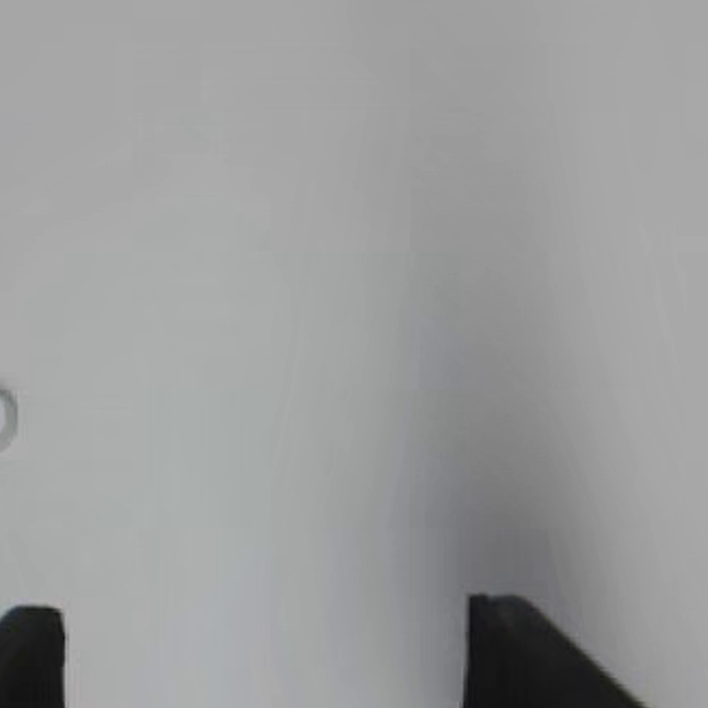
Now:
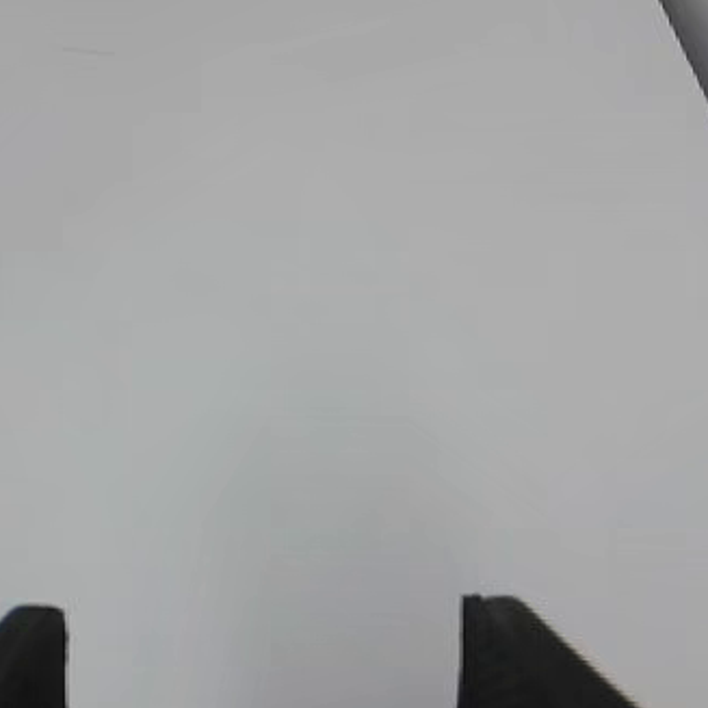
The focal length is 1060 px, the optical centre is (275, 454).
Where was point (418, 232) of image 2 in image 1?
[547, 170]
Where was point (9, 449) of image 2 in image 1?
[131, 495]
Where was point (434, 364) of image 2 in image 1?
[564, 359]
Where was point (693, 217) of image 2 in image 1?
out of view
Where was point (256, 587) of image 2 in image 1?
[387, 644]
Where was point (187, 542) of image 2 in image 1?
[316, 595]
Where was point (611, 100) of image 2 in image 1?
out of view
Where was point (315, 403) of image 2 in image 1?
[435, 419]
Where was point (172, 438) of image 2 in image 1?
[290, 472]
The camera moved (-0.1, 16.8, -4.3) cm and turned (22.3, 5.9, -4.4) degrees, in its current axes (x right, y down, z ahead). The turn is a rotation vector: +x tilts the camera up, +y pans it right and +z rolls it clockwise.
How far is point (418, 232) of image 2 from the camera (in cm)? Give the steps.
Match in image 1: (547, 170)
Lens distortion: small
Corrected for the turn = (547, 170) rotated by (-22.3, -5.9, 4.4) degrees = (432, 608)
Disparity in y = 608 - 232 = 376 px
Pixels from centre = 608 - 454 = 154 px
Depth = (focal length * move down - pixels from centre * move ahead) / disparity = (1060 * 16.8 - 154 * (-4.3)) / 376 = (17808 - (-662.2)) / 376 = 18470.2 / 376 = 49.1 cm
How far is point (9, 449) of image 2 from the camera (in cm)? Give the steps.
Match in image 1: (131, 495)
Lens distortion: small
Corrected for the turn = (131, 495) rotated by (-22.3, -5.9, 4.4) degrees = (-24, 925)
Disparity in y = 925 - 449 = 476 px
Pixels from centre = 925 - 454 = 471 px
Depth = (focal length * move down - pixels from centre * move ahead) / disparity = (1060 * 16.8 - 471 * (-4.3)) / 476 = (17808 - (-2025.3)) / 476 = 19833.3 / 476 = 41.7 cm
